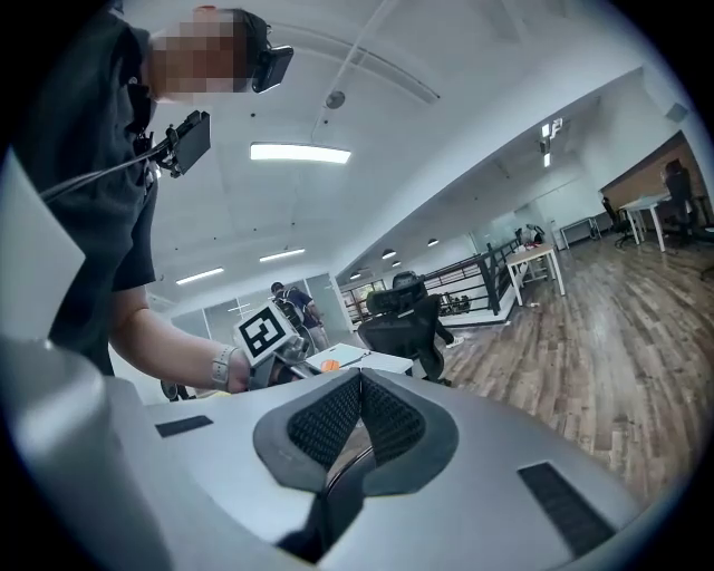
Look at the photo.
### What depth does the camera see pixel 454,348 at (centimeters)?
Its depth is about 195.6 cm.

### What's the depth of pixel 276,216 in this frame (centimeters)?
Somewhere near 348.6 cm.

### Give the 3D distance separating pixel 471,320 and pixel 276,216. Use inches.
About 173.7 in apart.

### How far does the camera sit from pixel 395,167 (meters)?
I'd say 2.740 m.

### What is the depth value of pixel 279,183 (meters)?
Estimated at 2.644 m.

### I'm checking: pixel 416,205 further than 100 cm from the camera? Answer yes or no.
Yes

